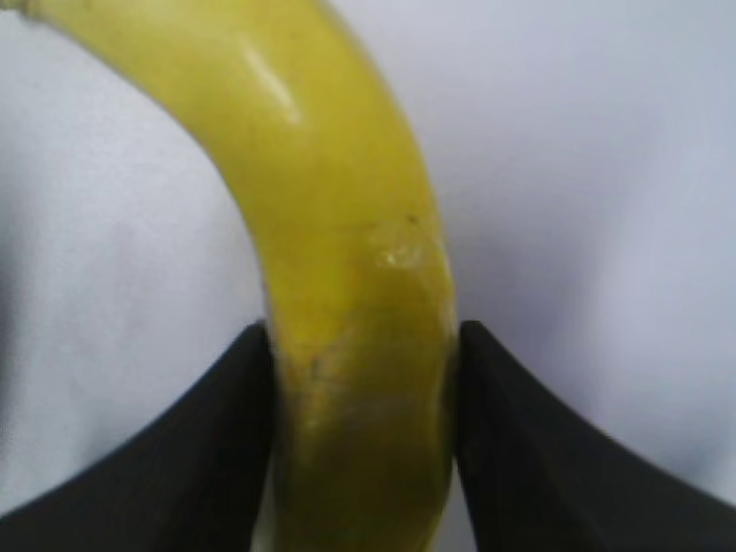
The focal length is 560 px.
**Looking at this photo, what's the depth of the banana at (344, 253)? Round it.**
9 cm.

**Looking at this photo, what's the depth of pixel (372, 265)? Round it.**
9 cm.

**Looking at this photo, what's the depth of pixel (293, 208)? Round it.**
9 cm.

**Looking at this photo, what's the depth of pixel (40, 92)? Round it.**
10 cm.

**Looking at this photo, what's the depth of pixel (717, 385)? Round it.**
12 cm.

